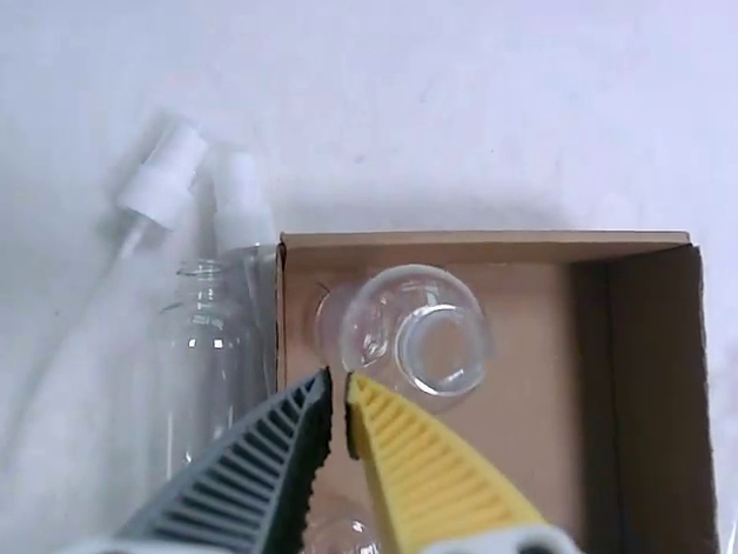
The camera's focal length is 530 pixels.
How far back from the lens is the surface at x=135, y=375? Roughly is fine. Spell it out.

twenty-two centimetres

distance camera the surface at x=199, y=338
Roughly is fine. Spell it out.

twenty-two centimetres

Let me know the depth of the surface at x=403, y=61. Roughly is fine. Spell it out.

twenty-five centimetres

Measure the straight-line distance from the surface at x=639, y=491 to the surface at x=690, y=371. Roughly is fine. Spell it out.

six centimetres

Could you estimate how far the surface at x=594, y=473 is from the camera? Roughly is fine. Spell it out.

twenty-five centimetres

